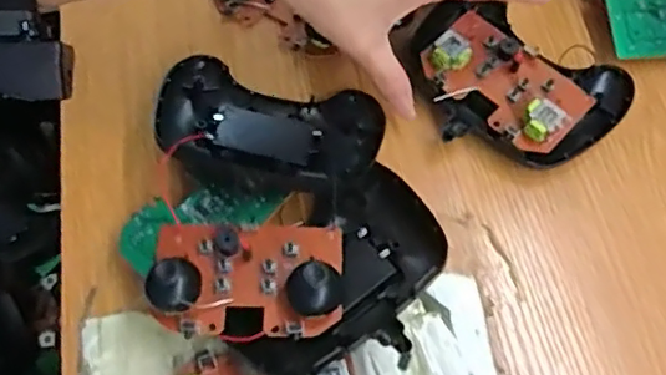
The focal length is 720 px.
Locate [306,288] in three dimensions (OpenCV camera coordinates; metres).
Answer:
(-0.012, 0.045, 0.330)

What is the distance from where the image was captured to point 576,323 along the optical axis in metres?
0.382

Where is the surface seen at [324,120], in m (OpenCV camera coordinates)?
(-0.005, -0.038, 0.405)

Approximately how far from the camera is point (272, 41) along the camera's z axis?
44.7 centimetres

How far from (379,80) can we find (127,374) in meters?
0.200

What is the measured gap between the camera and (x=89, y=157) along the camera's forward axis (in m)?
0.411

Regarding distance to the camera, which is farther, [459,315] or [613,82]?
[613,82]

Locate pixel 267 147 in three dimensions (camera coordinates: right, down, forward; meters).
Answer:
(-0.035, -0.021, 0.375)

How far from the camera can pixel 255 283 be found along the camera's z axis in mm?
351

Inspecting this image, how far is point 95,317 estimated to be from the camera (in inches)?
14.48

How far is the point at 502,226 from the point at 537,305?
0.045 metres

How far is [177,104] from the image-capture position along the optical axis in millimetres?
387

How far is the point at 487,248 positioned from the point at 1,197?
2.217 ft

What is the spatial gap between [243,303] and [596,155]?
0.711 feet

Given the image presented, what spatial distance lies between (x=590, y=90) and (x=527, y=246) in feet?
0.333

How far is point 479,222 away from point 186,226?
15.8cm

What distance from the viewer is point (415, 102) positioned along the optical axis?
40.9 cm

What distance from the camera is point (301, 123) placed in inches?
15.69

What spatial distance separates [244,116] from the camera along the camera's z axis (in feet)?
1.285

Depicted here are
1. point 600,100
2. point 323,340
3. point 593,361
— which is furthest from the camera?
point 600,100

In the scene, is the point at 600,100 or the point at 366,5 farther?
the point at 600,100

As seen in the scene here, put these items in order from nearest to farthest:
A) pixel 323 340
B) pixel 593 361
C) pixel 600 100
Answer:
pixel 323 340 < pixel 593 361 < pixel 600 100

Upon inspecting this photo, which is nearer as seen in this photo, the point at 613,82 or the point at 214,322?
the point at 214,322
